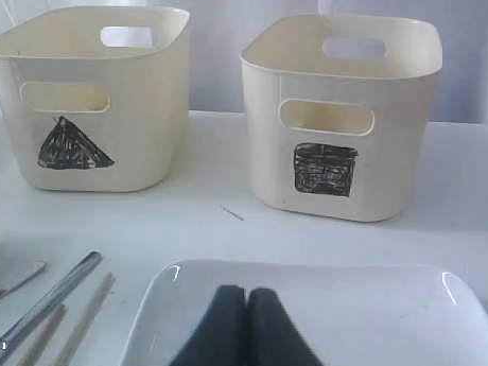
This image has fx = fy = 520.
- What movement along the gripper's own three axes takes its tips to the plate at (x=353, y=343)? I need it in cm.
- Right by 8.0 cm; down by 16.7 cm; forward by 20.9 cm.
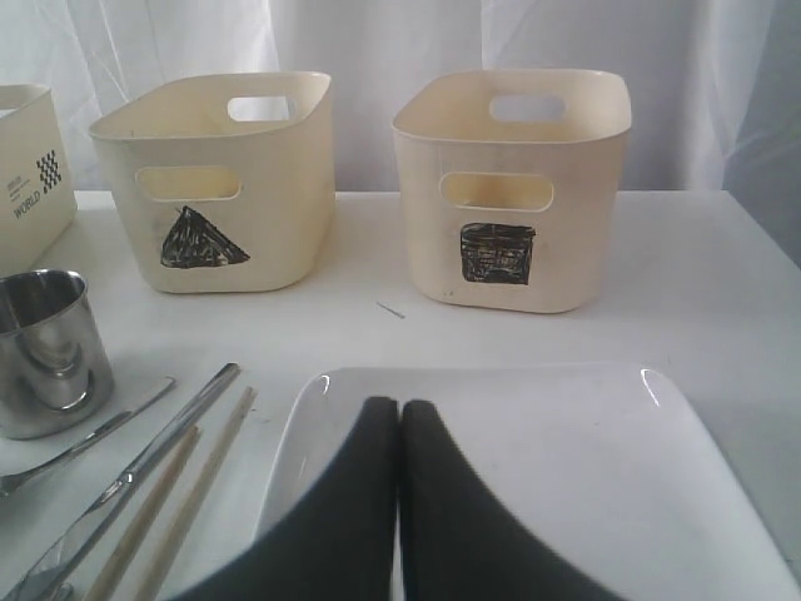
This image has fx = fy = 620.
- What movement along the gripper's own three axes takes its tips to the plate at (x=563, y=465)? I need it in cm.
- Right by 10.1 cm; down by 16.2 cm; forward by 20.3 cm.
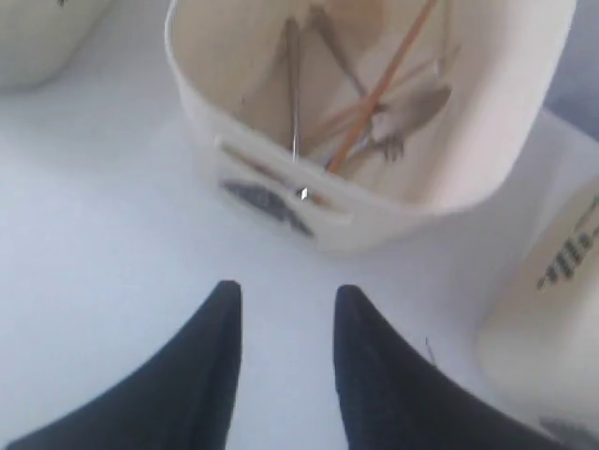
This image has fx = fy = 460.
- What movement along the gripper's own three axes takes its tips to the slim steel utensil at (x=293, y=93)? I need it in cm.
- Left by 0.0 cm; up by 2.6 cm; forward by 27.9 cm.
